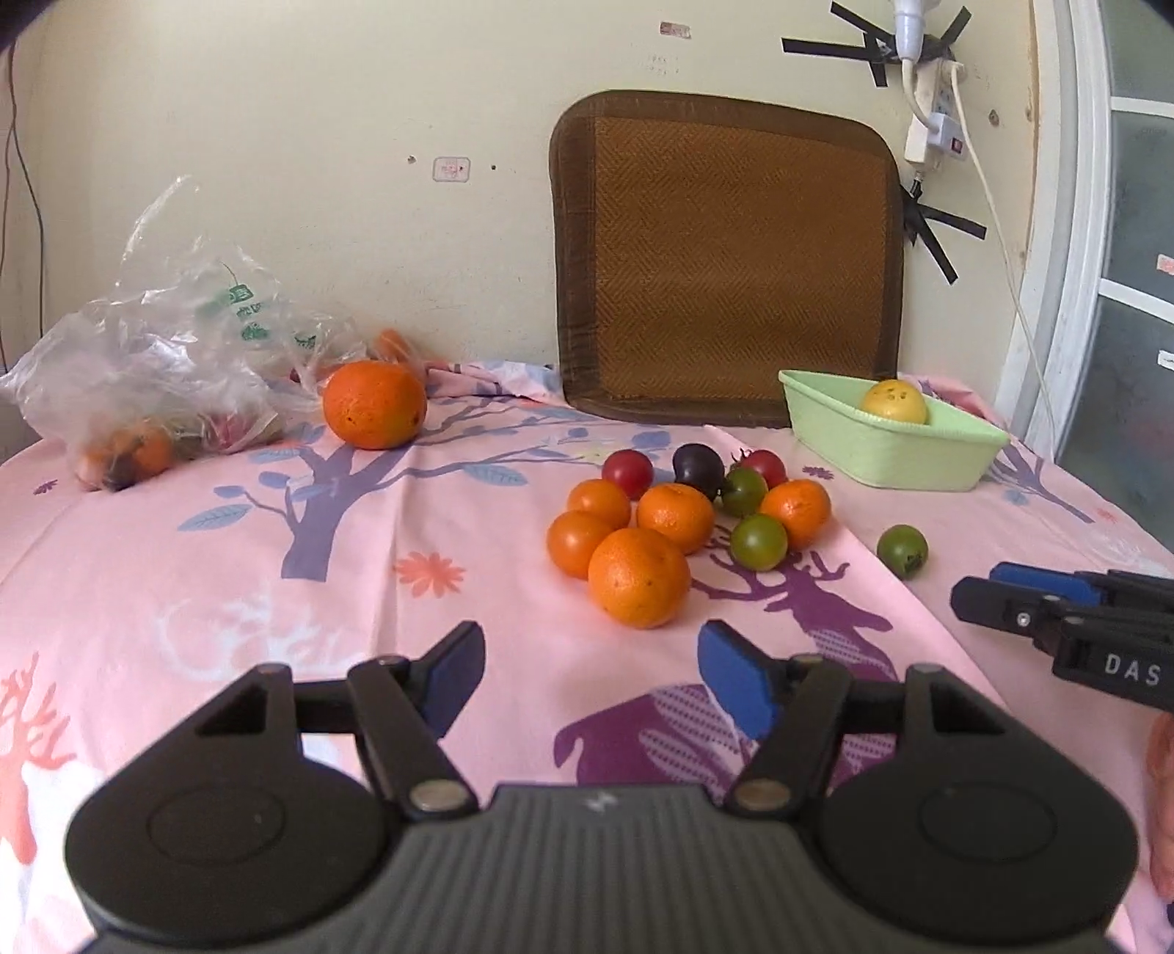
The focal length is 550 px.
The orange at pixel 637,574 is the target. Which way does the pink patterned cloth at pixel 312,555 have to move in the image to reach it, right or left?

Right

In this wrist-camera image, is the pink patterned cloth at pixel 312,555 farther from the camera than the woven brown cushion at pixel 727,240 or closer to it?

Closer

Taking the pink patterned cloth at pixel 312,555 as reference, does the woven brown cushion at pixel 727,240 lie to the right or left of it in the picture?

Right

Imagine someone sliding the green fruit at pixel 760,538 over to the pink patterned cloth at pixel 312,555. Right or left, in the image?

Left

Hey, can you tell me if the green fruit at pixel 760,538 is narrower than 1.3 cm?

No

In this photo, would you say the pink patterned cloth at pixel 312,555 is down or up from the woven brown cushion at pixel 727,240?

Down

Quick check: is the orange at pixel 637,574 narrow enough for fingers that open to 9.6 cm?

Yes

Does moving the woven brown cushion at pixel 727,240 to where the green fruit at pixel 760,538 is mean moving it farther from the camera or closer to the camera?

Closer

